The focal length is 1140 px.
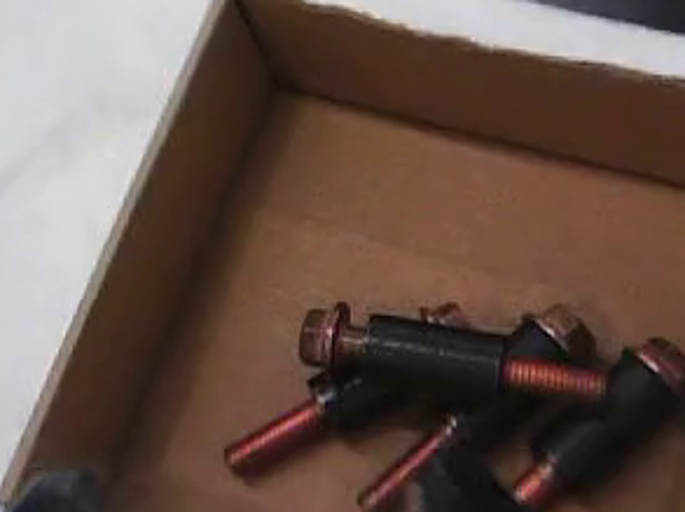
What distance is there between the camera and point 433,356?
283 mm

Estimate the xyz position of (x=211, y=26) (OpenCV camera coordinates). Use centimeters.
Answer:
(-3.5, -6.1, 30.3)

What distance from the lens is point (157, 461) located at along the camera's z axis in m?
0.310

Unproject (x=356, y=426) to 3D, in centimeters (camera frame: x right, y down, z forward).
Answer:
(0.3, 4.4, 29.9)

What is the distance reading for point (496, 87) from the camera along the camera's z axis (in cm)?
30.8

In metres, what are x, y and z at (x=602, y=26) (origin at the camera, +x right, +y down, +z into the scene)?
(0.075, -0.066, 0.337)

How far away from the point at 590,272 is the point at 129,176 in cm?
13.7

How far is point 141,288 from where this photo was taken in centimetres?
30.2

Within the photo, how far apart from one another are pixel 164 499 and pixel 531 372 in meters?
0.103

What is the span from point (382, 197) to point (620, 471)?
0.096 m

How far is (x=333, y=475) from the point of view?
11.88 inches

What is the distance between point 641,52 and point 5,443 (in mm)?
210

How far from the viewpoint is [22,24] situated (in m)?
0.372

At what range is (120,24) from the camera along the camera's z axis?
367mm

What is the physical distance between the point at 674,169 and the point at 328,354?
10.5cm

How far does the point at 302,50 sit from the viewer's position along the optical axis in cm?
32.4

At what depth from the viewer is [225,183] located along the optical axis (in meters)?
0.334

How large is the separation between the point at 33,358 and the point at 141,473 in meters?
0.049
